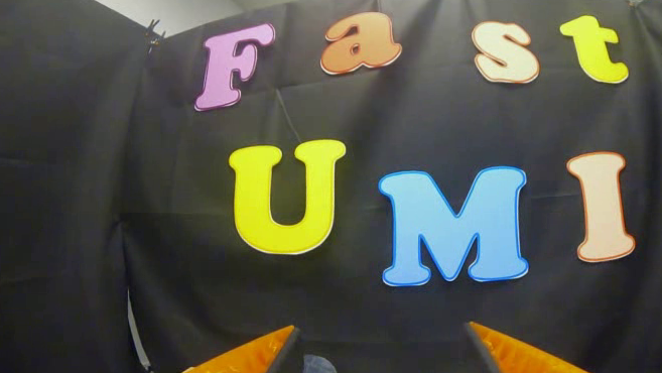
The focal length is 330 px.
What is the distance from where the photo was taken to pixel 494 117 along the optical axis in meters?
0.72

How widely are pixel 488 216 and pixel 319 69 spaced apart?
0.63 m

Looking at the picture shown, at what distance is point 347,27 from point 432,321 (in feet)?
3.08

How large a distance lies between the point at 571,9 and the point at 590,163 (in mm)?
594

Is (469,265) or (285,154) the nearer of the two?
(469,265)

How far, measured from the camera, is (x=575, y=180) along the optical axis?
2.088ft

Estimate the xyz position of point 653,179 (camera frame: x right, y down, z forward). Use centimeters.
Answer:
(83.9, -3.6, 56.1)

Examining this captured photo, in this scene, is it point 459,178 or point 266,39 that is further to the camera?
point 266,39

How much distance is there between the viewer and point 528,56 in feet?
2.31

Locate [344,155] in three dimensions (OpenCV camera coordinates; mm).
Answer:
(31, -87, 808)

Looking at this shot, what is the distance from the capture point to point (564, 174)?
647mm

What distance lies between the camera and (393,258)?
28.91 inches

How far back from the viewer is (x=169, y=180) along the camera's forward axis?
0.96 m

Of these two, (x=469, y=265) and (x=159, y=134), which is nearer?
(x=469, y=265)

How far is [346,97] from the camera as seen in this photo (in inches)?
32.87

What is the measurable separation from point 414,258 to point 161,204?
2.555 ft

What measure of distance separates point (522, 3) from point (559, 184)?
65.1cm

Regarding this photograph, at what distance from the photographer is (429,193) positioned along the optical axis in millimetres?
732

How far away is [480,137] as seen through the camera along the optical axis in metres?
0.72

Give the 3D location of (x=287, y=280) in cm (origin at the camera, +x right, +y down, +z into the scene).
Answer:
(-11.5, 27.0, 80.2)

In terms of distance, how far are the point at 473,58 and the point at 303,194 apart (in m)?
0.60
